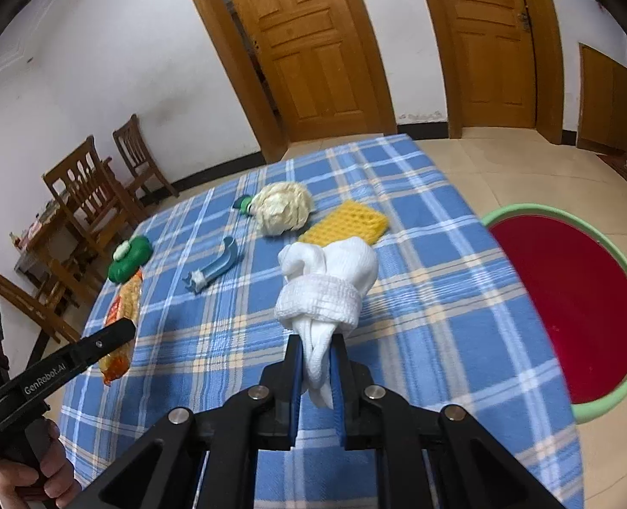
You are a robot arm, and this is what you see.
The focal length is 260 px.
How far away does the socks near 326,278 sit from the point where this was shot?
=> 11.7 cm.
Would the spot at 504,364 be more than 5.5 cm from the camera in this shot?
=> Yes.
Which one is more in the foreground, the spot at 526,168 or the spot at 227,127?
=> The spot at 526,168.
